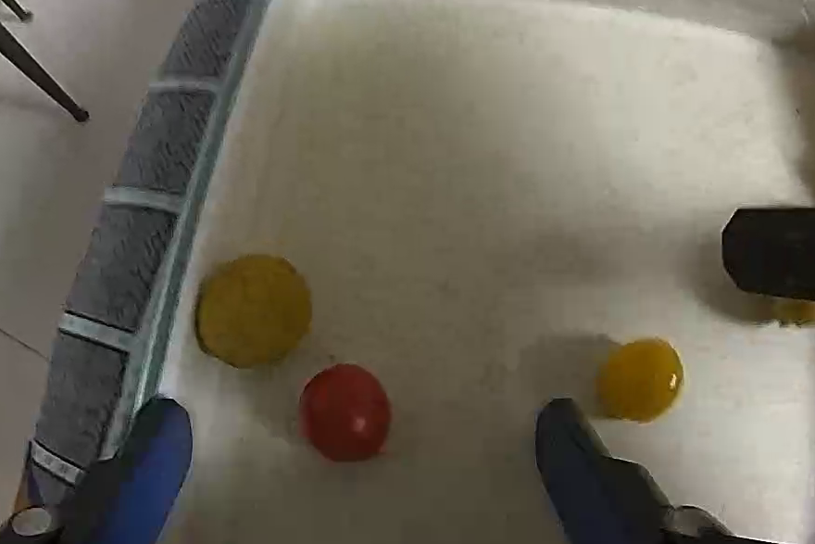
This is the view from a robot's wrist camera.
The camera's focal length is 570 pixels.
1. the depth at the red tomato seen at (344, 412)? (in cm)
12.1 cm.
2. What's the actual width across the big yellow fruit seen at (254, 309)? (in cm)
2.8 cm.
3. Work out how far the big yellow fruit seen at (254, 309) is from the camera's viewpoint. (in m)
0.128 m.
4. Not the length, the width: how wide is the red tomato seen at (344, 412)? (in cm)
2.1 cm.
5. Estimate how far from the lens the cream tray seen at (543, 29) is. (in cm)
16.9 cm.
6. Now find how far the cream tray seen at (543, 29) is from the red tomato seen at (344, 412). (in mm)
134 mm.
